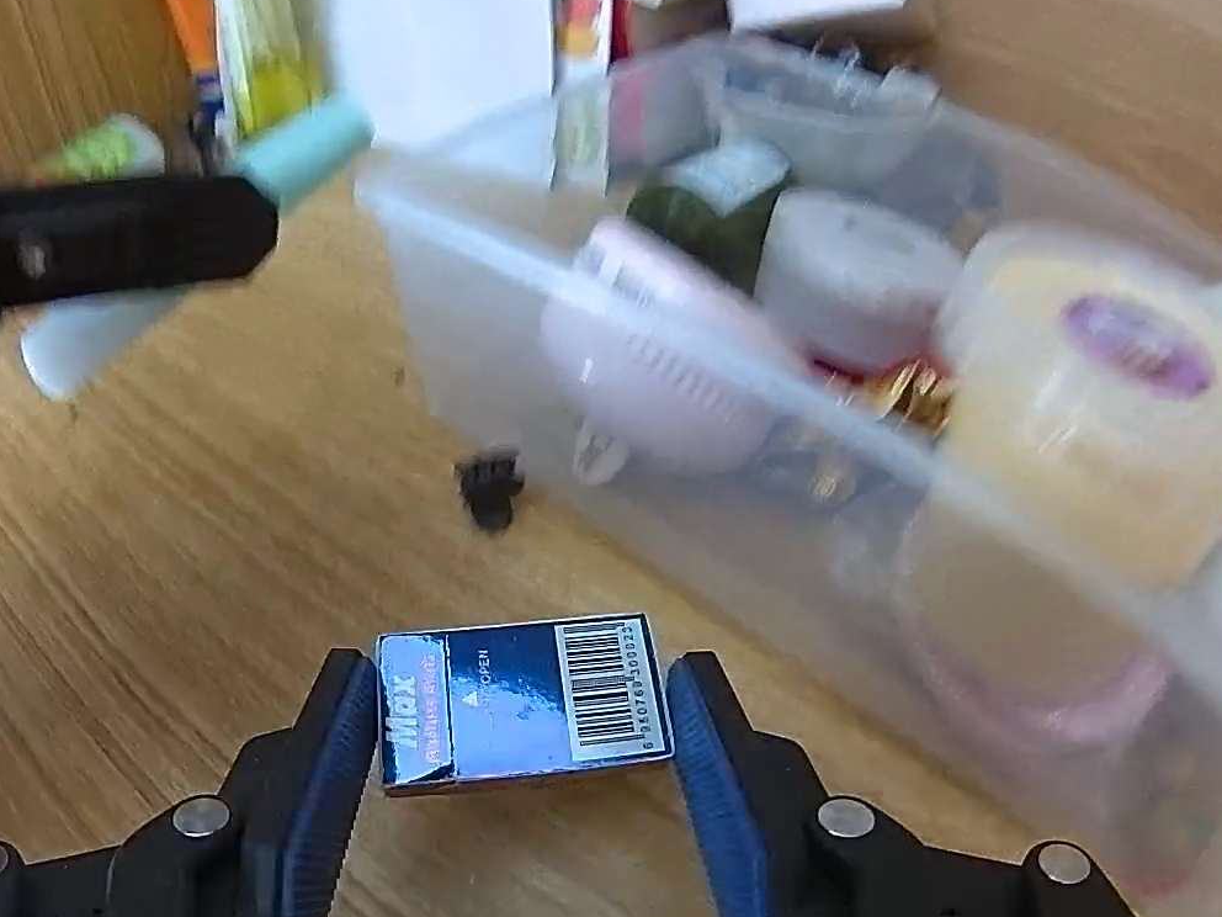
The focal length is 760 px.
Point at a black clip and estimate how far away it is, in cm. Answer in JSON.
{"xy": [489, 489], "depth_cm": 18.5}
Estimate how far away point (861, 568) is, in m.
0.12
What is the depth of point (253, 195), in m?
0.10
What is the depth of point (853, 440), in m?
0.10
